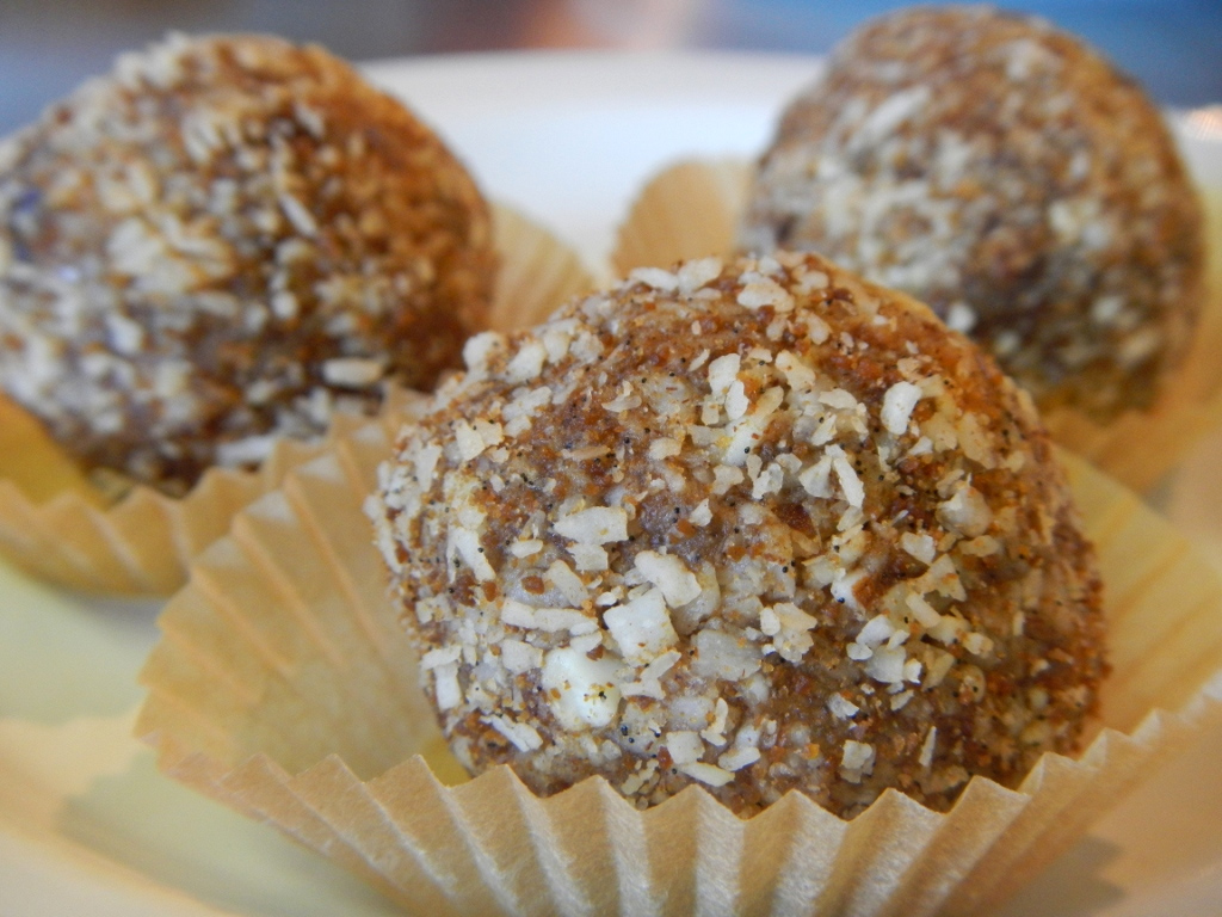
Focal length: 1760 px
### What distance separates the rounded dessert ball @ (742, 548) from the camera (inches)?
3.2 in

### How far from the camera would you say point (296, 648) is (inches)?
4.2 in

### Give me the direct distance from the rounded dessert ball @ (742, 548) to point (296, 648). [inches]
1.4 in

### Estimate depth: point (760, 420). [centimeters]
8.3 cm

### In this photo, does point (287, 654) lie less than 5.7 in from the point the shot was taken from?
Yes

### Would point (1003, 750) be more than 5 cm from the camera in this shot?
Yes

